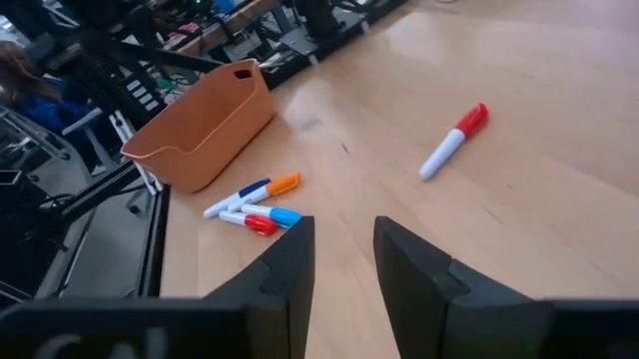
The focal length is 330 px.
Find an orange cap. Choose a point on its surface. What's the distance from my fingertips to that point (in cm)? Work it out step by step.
Where the fingertips would meet: pixel (352, 236), depth ≈ 10.9 cm
Orange cap: pixel (285, 183), depth ≈ 32.1 cm
Forward = object depth - fingertip depth = 32.1 - 10.9 = 21.2 cm
Right of the fingertips ≈ -4.6 cm
Down from the fingertips ≈ -1.6 cm
Distance = √(forward² + right² + down²) = √(21.2² + (-4.6)² + (-1.6)²) = 21.8 cm
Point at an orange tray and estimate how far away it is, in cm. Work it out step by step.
Pixel: (183, 159)
Opposite edges: (154, 173), (262, 81)
Size in the image = √((262 - 154)² + (173 - 81)²) = 142 px
Physical size ≈ 17.9 cm
Distance from the camera = focal length × physical size / size in the image = 330 × 17.9 / 142 = 41.6 cm
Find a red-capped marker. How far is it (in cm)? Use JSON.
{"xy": [263, 225], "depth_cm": 28.7}
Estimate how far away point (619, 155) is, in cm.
19.3
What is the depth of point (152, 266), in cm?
33.3
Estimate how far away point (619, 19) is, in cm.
27.9
